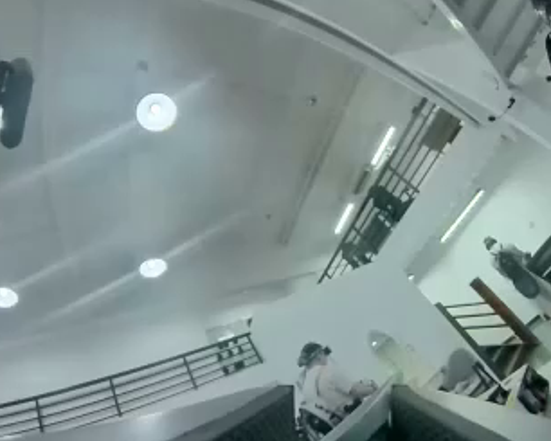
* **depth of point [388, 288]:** 282 cm
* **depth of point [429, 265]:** 465 cm
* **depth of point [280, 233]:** 757 cm
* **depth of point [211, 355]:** 552 cm
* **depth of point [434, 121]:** 381 cm
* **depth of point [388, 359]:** 272 cm
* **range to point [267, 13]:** 145 cm
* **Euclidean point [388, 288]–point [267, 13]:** 276 cm
